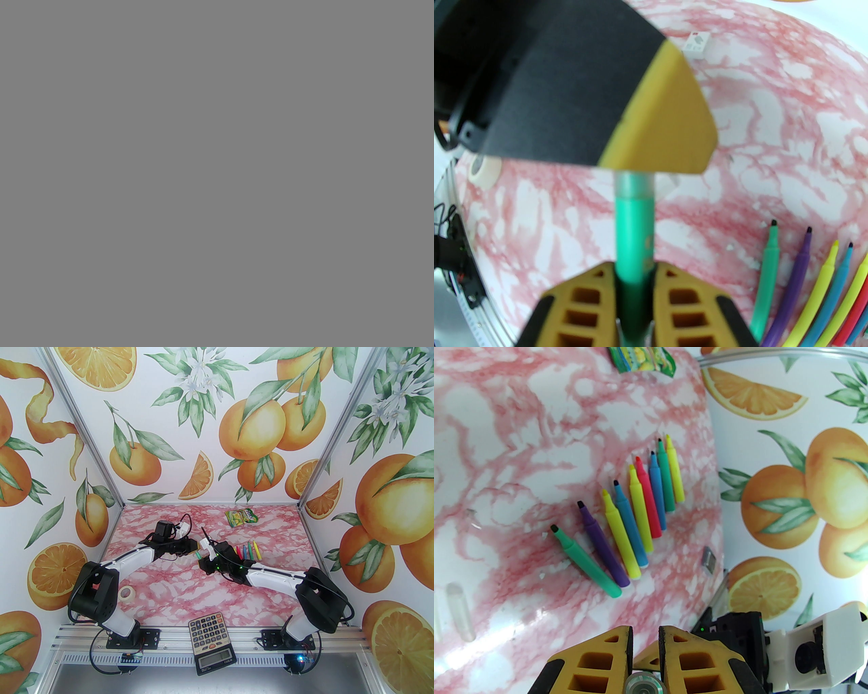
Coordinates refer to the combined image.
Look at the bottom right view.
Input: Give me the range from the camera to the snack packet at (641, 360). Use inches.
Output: about 10.4 inches
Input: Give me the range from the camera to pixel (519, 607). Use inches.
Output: about 6.6 inches
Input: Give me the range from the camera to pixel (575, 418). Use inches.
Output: about 8.5 inches
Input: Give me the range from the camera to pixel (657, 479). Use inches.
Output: about 12.9 inches
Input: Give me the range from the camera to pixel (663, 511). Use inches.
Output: about 13.3 inches
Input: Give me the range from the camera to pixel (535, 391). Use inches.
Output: about 6.7 inches
